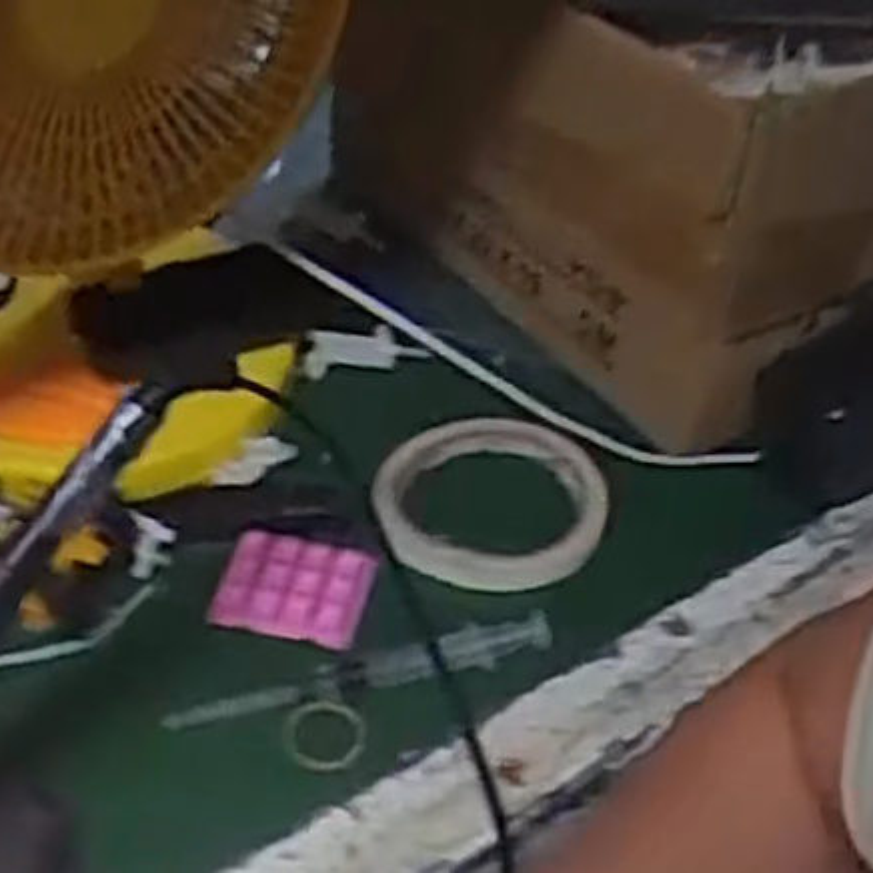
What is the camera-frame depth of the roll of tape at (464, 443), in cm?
63.5
